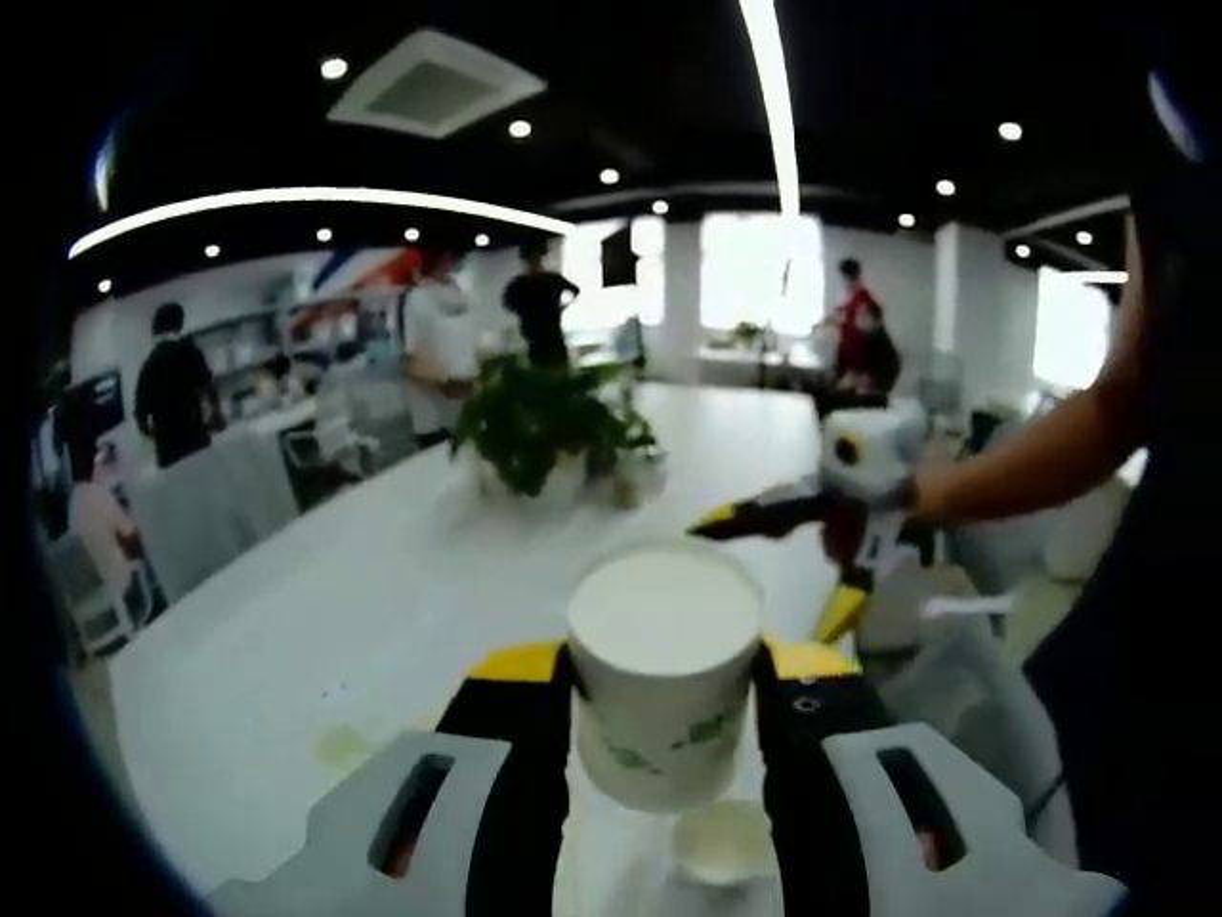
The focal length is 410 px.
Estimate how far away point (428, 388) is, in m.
1.28
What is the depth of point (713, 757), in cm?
9.9
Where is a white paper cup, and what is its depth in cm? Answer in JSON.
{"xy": [663, 619], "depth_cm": 9.5}
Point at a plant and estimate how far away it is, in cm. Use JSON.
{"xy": [527, 419], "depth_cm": 66.6}
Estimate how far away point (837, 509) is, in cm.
31.4
